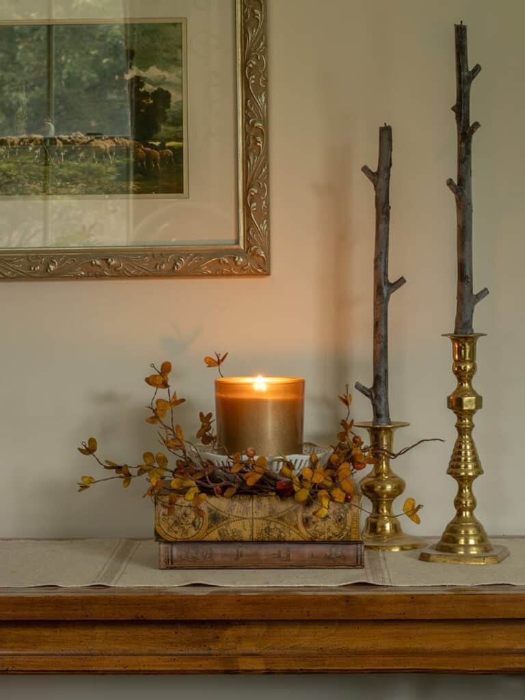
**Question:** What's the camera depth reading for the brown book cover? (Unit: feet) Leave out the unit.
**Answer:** 4.8

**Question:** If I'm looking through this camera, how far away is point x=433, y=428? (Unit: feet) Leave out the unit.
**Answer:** 5.5

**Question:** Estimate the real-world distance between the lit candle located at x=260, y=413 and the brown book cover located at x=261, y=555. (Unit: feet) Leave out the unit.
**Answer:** 0.5

